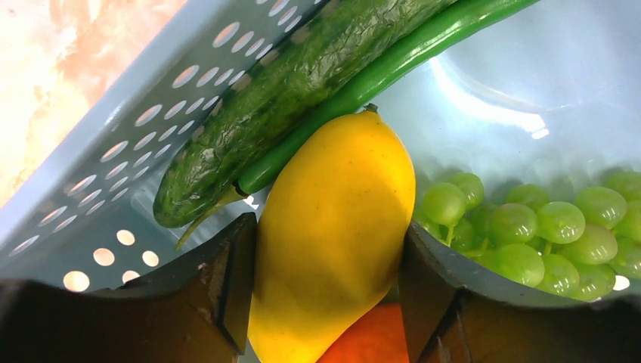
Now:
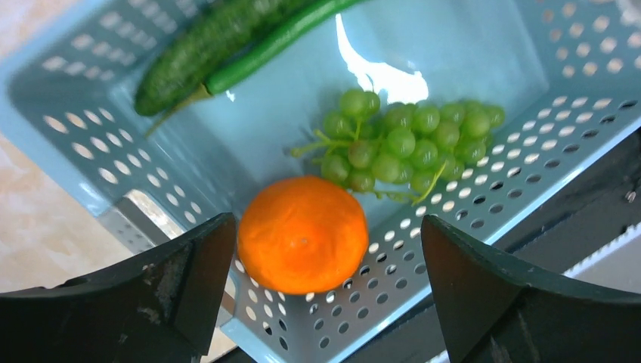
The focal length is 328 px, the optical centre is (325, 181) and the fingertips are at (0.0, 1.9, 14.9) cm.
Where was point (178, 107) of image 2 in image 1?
[203, 213]
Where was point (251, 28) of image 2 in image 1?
[285, 116]
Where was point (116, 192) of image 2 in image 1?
out of view
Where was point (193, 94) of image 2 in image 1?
[221, 199]
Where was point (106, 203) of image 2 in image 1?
out of view
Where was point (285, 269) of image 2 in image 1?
out of view
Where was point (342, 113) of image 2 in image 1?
[427, 218]
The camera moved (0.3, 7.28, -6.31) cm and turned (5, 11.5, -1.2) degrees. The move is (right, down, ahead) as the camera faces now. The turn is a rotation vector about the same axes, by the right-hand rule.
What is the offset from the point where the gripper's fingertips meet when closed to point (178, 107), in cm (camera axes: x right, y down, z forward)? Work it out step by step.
In image 1: (203, 213)
Lens distortion: small
Corrected for the turn = (203, 213) rotated by (-5, -11.5, 1.2) degrees = (117, 244)
Parallax in y = 244 − 107 = 137 px
Pixels from centre = 244 − 181 = 63 px
Depth = (focal length × move down − pixels from centre × move ahead) / parallax = (328 × 7.28 − 63 × (-6.31)) / 137 = (2387.84 − (-397.53)) / 137 = 2785.37 / 137 = 20.3 cm
Right of the camera ≈ -9.3 cm
Down from the camera ≈ -4.7 cm
From the fingertips = (right, down, depth) − fingertips = (-9.3, -4.7, 20.3) − (0.0, 1.9, 14.9) = (-9.3, -6.6, 5.4) cm
Would closing now pinch that exact spot? no
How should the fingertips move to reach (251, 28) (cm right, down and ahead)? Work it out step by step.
In image 1: (285, 116)
Lens distortion: small
Corrected for the turn = (285, 116) rotated by (-5, -11.5, 1.2) degrees = (218, 142)
Parallax in y = 142 − 28 = 114 px
Pixels from centre = 142 − 181 = -39 px
Depth = (focal length × move down − pixels from centre × move ahead) / parallax = (328 × 7.28 − (-39) × (-6.31)) / 114 = (2387.84 − 246.09) / 114 = 2141.75 / 114 = 18.8 cm
Right of the camera = (x − centre x) × depth / focal length = (251 − 325) × 18.8 / 328 = -4.2 cm
Down from the camera = (y − centre y) × depth / focal length = (28 − 181) × 18.8 / 328 = -8.8 cm
From the fingertips = (right, down, depth) − fingertips = (-4.2, -8.8, 18.8) − (0.0, 1.9, 14.9) = (-4.2, -10.7, 3.9) cm
Would closing now pinch that exact spot? no
